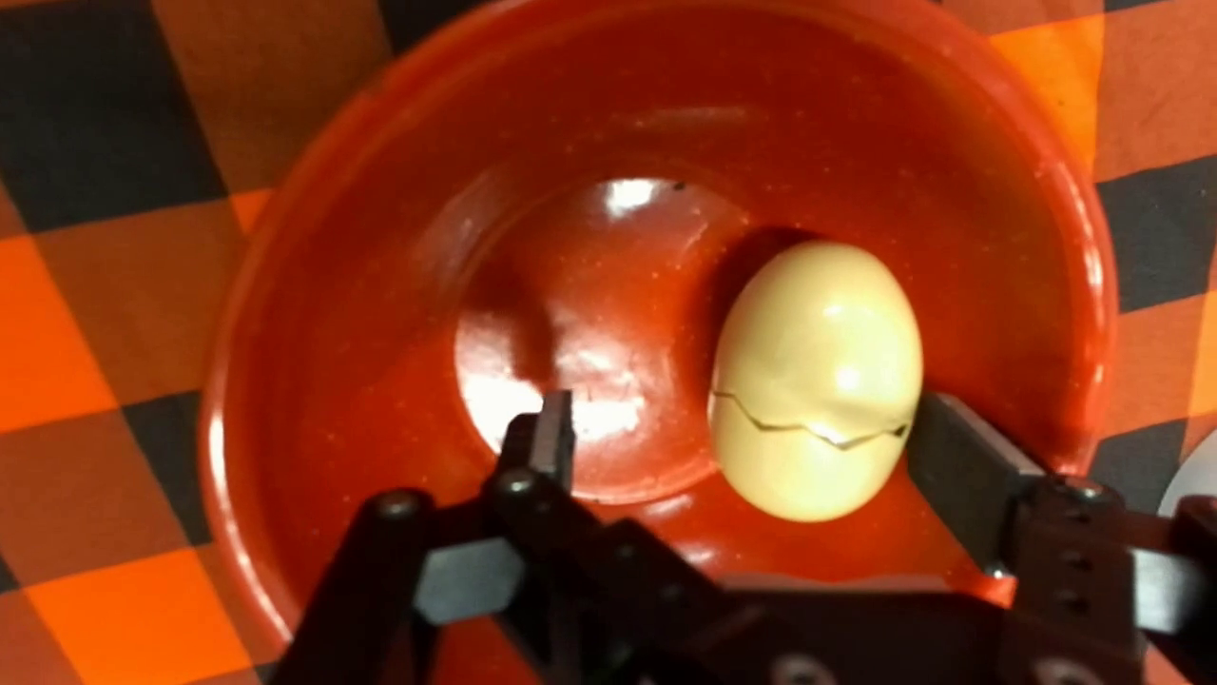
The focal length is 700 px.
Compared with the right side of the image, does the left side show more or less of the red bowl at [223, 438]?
more
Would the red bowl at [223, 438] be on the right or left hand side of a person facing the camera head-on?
right
